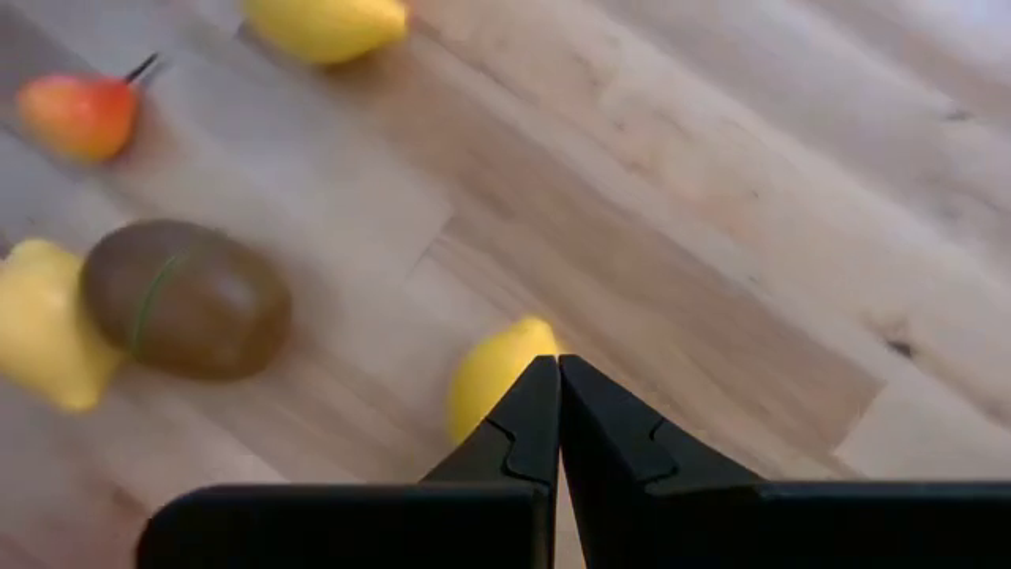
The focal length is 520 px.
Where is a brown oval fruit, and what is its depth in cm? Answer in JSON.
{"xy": [187, 297], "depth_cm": 16.2}
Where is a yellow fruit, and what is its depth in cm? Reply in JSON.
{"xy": [493, 365], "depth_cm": 16.7}
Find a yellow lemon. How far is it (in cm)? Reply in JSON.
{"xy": [60, 361], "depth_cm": 17.5}
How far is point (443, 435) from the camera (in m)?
0.199
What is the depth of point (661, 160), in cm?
19.7
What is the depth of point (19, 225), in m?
0.212
